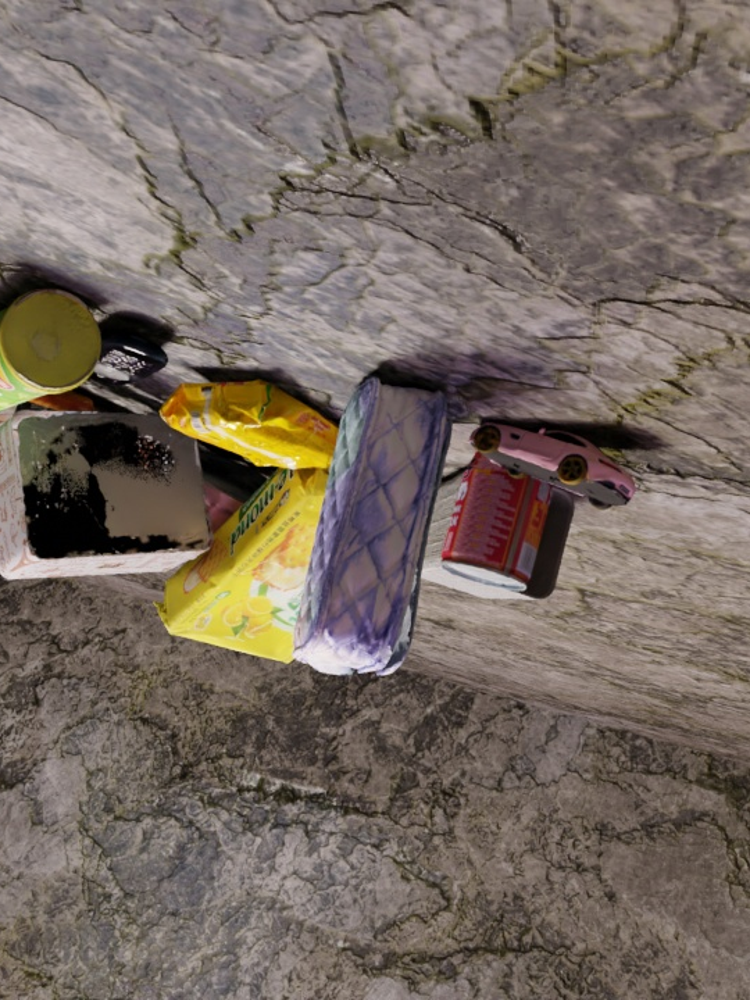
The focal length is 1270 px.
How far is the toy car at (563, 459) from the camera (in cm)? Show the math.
Opposite edges: (478, 426), (636, 491)
Real size ≈ 11.5 cm
Size in pixels = √((636 - 478)² + (491 - 426)²) = 171 px
Distance from the camera = focal length · real size / size in pixels = 1270 · 11.5 / 171 = 85.4 cm
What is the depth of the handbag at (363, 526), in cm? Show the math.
Opposite edges: (406, 387), (344, 676)
Real size ≈ 20.0 cm
Size in pixels = √((406 - 344)² + (676 - 387)²) = 296 px
Distance from the camera = focal length · real size / size in pixels = 1270 · 20.0 / 296 = 85.8 cm
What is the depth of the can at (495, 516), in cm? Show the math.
Opposite edges: (509, 471), (476, 583)
Real size ≈ 8.5 cm
Size in pixels = √((509 - 476)² + (583 - 471)²) = 117 px
Distance from the camera = focal length · real size / size in pixels = 1270 · 8.5 / 117 = 92.3 cm
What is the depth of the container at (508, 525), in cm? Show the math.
Opposite edges: (433, 520), (563, 554)
Real size ≈ 10.9 cm
Size in pixels = √((563 - 433)² + (554 - 520)²) = 134 px
Distance from the camera = focal length · real size / size in pixels = 1270 · 10.9 / 134 = 103.3 cm
